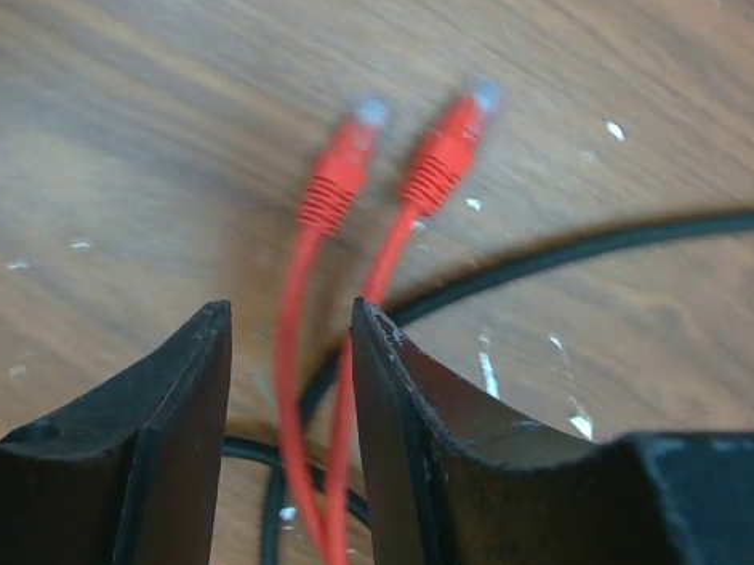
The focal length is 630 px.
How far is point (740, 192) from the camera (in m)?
0.20
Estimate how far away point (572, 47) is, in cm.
18.8
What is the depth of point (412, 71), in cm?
18.9
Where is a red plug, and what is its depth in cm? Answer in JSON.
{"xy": [450, 146], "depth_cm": 18.8}
